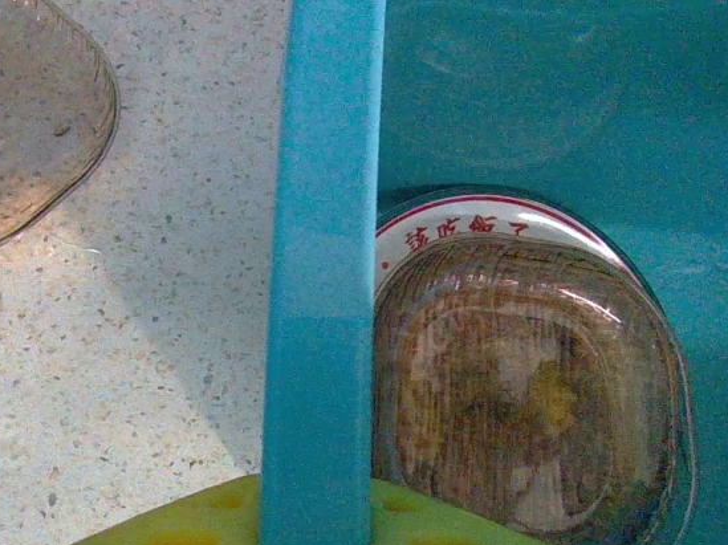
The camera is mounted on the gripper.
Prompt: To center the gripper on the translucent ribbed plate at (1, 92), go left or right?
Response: left

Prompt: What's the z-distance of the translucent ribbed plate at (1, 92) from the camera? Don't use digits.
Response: twenty-six centimetres

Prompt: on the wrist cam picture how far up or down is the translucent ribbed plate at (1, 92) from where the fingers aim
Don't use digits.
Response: up: six centimetres

